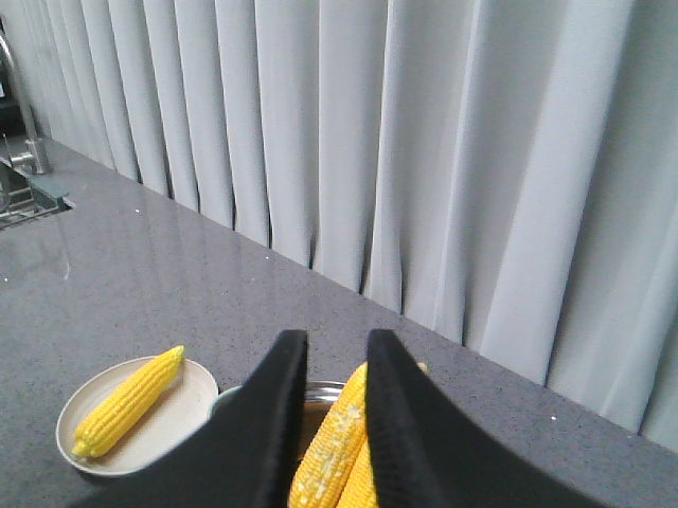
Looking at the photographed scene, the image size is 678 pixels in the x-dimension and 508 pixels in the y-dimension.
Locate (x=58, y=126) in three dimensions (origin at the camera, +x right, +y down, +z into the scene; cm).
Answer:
(-88.2, -35.1, 166.4)

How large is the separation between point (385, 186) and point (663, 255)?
37.2 cm

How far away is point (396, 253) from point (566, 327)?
0.899 feet

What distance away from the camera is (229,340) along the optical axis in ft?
2.73

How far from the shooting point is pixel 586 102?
566 mm

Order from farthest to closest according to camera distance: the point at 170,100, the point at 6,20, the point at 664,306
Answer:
the point at 6,20
the point at 170,100
the point at 664,306

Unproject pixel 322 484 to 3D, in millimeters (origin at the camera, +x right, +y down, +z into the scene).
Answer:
(-13, 234, 492)

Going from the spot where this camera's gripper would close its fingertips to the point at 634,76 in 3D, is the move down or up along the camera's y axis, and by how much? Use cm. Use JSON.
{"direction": "up", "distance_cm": 19.5}

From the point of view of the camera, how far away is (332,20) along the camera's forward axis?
29.33 inches

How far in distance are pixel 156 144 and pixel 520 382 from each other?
0.97 metres

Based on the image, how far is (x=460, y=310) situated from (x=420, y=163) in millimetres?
234

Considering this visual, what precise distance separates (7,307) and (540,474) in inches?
41.17

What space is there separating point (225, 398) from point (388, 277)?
39.2cm

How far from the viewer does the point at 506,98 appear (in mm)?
651

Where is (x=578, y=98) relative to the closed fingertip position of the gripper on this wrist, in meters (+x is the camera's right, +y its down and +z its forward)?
(0.265, -0.181, 0.450)

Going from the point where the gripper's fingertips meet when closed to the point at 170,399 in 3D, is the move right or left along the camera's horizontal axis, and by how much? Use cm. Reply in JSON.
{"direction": "left", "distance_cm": 22.6}

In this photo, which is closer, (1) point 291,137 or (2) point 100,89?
(1) point 291,137

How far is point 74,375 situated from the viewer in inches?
30.07

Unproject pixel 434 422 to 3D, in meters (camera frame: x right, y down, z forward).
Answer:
(0.015, 0.028, 0.077)

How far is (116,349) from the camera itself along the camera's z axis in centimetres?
81.4

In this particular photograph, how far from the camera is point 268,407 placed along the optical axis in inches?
3.17

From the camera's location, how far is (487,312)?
776mm

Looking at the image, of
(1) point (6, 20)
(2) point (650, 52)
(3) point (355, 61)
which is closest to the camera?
(2) point (650, 52)

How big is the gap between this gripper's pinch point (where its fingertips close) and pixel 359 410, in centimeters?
40.6

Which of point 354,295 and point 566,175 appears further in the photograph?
point 354,295

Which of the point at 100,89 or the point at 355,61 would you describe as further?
the point at 100,89

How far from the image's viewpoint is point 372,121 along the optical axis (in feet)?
2.61
